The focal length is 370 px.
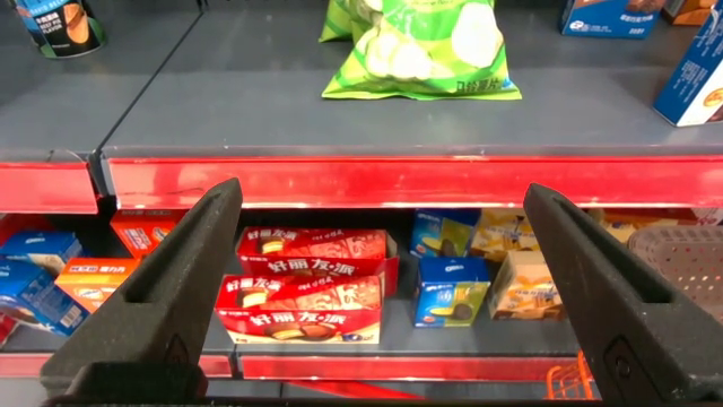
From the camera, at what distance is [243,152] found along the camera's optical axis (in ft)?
0.936

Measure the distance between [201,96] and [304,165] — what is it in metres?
0.132

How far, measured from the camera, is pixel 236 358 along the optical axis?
22.32 inches

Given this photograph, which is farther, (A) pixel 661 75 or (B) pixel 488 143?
(A) pixel 661 75

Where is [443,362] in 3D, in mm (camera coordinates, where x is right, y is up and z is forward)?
(126, -245, 567)

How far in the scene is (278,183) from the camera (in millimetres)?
290

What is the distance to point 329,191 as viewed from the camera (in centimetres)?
29.5

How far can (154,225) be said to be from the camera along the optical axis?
0.534 m

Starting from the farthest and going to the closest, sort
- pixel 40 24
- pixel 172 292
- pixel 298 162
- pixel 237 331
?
pixel 237 331, pixel 40 24, pixel 298 162, pixel 172 292

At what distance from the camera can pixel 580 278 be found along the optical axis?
0.093m

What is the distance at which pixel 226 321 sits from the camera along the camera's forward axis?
0.524 meters

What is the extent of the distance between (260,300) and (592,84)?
0.471 meters

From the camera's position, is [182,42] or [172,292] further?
[182,42]

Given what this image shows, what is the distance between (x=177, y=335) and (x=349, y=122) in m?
0.254

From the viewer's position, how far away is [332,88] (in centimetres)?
32.3

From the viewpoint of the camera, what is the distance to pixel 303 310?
506 mm

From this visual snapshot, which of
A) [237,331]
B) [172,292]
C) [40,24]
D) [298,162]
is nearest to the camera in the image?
[172,292]

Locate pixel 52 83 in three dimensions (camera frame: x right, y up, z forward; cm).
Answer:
(-29.6, 11.5, 35.2)

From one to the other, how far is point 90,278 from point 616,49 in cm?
71.1

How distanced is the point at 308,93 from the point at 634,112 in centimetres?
29.9

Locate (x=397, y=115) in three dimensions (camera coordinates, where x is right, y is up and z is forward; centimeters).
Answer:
(3.1, 7.5, 31.9)

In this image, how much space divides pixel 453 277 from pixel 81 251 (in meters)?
0.592

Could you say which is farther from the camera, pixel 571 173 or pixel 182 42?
pixel 182 42
